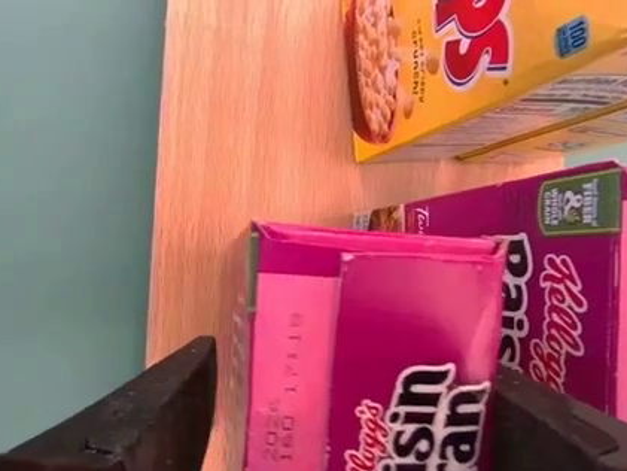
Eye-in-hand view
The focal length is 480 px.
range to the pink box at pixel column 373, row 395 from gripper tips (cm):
3
